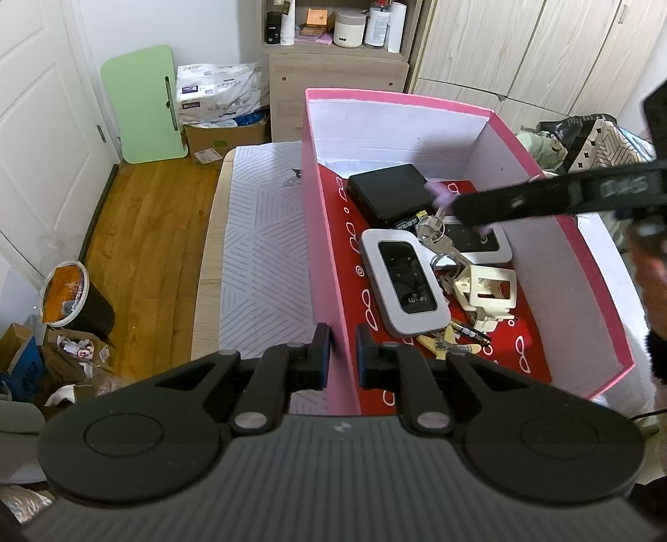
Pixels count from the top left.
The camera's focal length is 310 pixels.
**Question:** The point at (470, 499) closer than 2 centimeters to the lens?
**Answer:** No.

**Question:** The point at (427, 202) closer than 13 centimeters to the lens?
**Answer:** No.

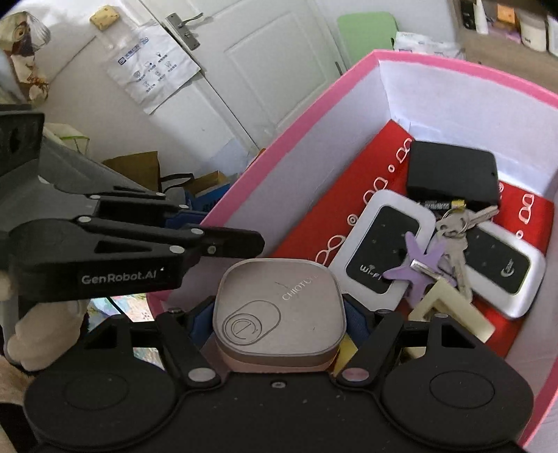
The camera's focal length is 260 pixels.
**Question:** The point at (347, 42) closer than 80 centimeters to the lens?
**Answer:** No.

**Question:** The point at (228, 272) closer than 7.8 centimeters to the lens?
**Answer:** No.

